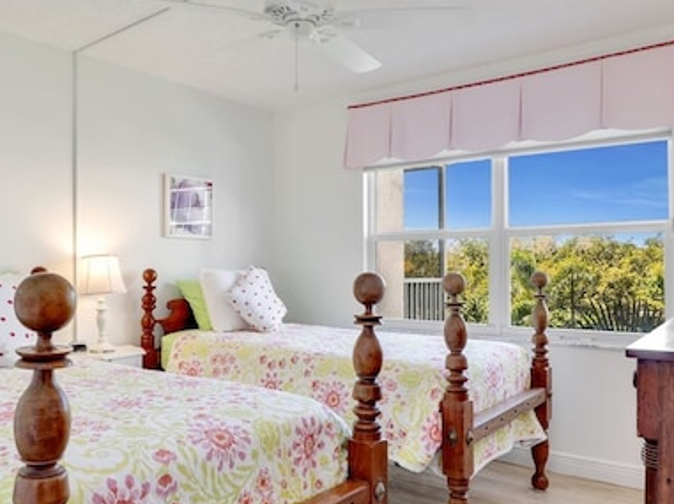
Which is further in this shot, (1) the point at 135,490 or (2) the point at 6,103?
(2) the point at 6,103

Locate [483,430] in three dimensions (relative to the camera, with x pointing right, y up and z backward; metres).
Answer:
(0.62, -0.77, -2.62)

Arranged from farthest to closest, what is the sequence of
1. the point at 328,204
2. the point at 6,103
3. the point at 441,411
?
the point at 328,204 > the point at 6,103 > the point at 441,411

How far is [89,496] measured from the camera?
1.15 metres

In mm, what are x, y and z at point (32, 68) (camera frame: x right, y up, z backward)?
(-1712, 1035, -3185)

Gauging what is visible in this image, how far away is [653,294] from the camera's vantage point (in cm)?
356

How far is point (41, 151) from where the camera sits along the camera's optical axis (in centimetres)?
322

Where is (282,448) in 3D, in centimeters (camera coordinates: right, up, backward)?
(-16, -54, -163)

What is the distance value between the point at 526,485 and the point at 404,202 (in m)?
2.01

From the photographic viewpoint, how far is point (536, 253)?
12.8 ft

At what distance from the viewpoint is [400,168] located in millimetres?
4386

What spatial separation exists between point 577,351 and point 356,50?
216 cm

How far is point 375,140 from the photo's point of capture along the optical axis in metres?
4.27

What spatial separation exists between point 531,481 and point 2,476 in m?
2.94

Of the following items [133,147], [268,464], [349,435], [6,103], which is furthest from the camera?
[133,147]

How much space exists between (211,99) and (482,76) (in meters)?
1.89

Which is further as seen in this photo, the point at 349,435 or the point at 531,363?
the point at 531,363

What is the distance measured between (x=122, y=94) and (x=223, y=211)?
1.12 m

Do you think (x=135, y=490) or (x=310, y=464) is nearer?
(x=135, y=490)

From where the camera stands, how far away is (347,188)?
4.49m

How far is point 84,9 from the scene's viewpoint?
283 cm

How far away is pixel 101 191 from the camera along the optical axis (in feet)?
11.6

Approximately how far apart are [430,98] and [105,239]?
231 centimetres
